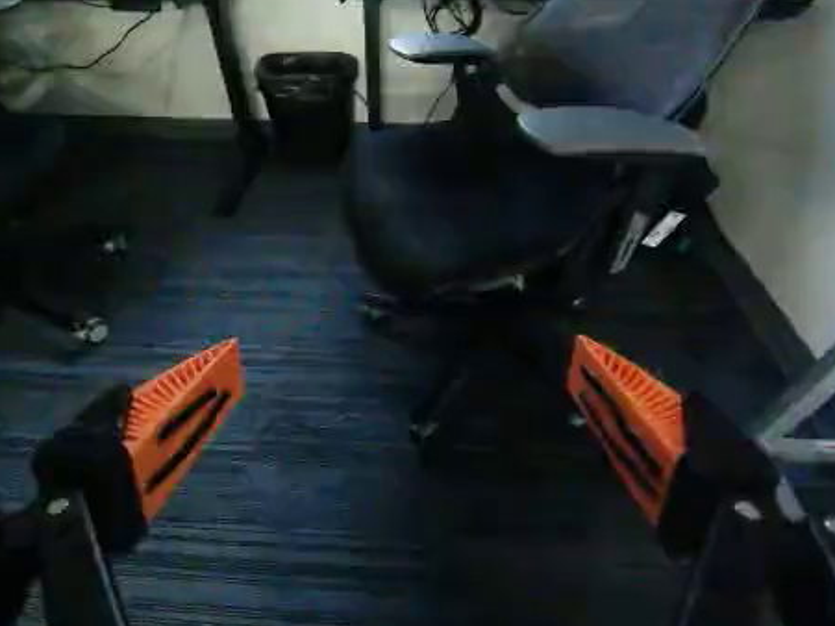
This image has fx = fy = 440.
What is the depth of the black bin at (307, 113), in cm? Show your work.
True span ≈ 42.0 cm
Edge pixels: (307, 52), (307, 162)
Apparent span = 162 - 52 = 110 px
Distance = focal length * true span / apparent span = 440 * 42.0 / 110 = 168.0 cm
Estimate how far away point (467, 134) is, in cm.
94.9
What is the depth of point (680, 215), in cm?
137.9
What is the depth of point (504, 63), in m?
0.913
